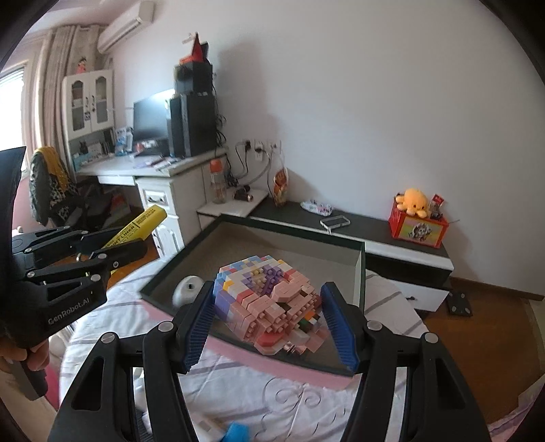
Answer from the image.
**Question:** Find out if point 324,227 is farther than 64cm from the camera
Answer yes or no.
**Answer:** Yes

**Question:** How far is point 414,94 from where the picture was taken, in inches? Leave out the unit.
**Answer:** 28.6

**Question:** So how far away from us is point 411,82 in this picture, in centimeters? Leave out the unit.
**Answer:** 69.7

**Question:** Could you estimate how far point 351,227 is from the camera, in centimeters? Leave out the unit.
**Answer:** 106.6

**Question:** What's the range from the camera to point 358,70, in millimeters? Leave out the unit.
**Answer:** 786

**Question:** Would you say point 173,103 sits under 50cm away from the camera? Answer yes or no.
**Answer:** No

